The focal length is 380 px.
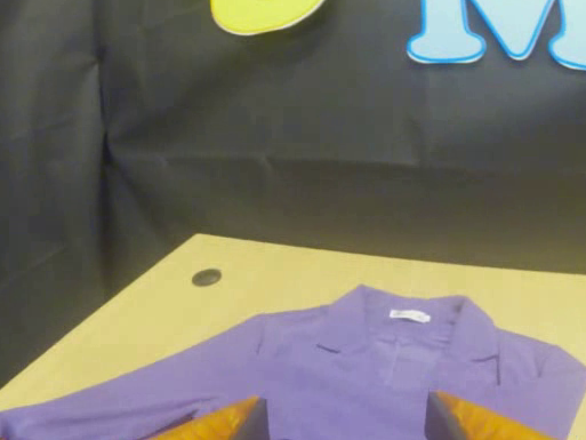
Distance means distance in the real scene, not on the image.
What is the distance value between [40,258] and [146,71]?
2.121 ft

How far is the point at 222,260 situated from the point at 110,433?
42.4cm

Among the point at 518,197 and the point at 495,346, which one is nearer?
the point at 495,346

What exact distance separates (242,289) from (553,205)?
50.8 centimetres

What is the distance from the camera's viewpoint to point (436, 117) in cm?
49.1

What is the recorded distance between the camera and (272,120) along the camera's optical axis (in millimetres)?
649

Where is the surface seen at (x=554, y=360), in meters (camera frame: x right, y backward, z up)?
(0.290, -0.307, -0.180)

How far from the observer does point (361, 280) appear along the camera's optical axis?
555 millimetres

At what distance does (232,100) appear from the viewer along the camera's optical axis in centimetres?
67.8

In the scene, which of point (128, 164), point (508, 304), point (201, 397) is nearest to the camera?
point (201, 397)

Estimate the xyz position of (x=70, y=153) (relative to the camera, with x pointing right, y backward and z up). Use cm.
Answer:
(-64.0, -89.2, 21.6)

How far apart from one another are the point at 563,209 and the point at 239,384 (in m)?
0.52

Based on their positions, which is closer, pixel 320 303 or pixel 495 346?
pixel 495 346

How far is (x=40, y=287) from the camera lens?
87.7 cm

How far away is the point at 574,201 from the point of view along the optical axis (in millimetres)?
421

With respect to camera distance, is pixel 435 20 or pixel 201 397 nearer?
pixel 201 397

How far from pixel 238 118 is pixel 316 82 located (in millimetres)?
187

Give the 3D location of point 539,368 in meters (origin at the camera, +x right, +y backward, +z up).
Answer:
(0.267, -0.306, -0.186)

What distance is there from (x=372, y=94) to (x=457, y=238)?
29.4cm

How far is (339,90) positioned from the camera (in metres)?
0.56

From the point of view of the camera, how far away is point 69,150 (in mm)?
886

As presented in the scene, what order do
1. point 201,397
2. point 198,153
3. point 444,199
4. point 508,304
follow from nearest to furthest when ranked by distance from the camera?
1. point 201,397
2. point 508,304
3. point 444,199
4. point 198,153

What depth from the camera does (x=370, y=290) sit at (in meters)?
0.50
